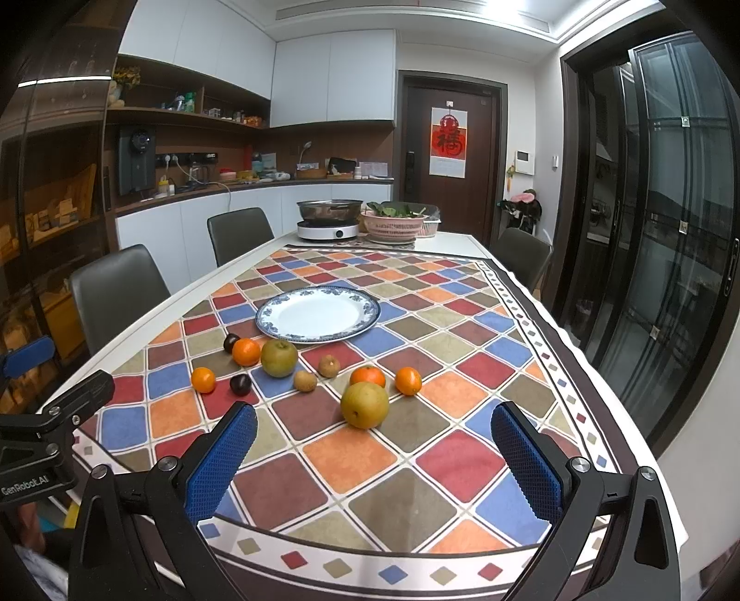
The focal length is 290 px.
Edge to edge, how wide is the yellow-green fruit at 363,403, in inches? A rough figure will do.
Roughly 2 inches.
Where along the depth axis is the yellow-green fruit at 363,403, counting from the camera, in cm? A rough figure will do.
Looks like 26 centimetres.
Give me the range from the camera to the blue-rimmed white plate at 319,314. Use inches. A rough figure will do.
Its depth is about 20 inches.
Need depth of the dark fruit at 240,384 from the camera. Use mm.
The camera is 303 millimetres from the dark fruit at 240,384.
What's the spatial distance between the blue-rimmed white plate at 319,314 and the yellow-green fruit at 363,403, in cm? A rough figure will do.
The distance is about 27 centimetres.
